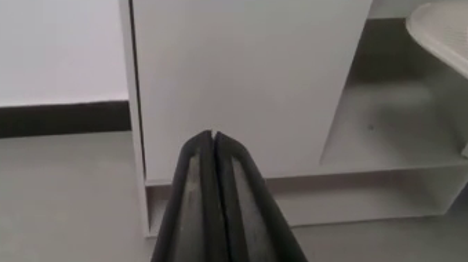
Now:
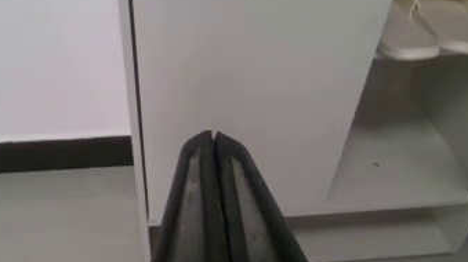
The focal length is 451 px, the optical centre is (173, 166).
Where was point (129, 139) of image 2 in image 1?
[126, 109]
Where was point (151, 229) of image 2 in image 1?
[149, 193]
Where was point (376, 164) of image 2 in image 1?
[368, 127]
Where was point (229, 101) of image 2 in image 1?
[223, 59]
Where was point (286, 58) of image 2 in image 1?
[279, 16]
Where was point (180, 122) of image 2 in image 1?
[174, 80]
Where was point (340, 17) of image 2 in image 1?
out of view
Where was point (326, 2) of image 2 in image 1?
out of view
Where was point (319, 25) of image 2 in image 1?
out of view
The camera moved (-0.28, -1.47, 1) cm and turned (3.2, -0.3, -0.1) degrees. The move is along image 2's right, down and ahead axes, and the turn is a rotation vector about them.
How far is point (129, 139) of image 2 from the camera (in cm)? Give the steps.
In image 1: (126, 109)
Lens distortion: small
Without the rotation = (126, 109) rotated by (-3.2, 0.3, 0.1) degrees = (129, 134)
Parallax in y = 134 - 139 = -5 px, too small to triangulate
Depth by eye ~ 64.8 cm
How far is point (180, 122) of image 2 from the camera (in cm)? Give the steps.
In image 1: (174, 80)
Lens distortion: small
Without the rotation = (174, 80) rotated by (-3.2, 0.3, 0.1) degrees = (176, 106)
Parallax in y = 106 - 122 = -16 px
Pixels from centre = 106 - 166 = -60 px
Depth = (focal length * move down - pixels from centre * move ahead) / parallax = (451 * (-1.47) - (-60) * 1) / (-16) = (-662.97 - (-60)) / (-16) = -602.97 / (-16) = 37.7 cm
